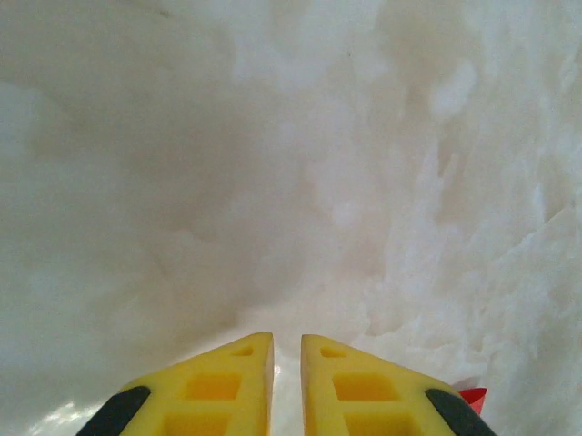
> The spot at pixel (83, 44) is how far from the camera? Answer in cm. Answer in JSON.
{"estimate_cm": 6.9}
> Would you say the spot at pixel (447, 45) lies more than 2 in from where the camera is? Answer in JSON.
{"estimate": true}
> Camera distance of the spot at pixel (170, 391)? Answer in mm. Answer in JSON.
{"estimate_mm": 63}
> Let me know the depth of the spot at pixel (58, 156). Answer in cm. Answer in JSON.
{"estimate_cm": 7.1}
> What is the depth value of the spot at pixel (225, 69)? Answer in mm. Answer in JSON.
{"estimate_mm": 84}
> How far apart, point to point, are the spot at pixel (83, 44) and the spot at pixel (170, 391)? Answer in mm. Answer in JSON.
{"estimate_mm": 68}
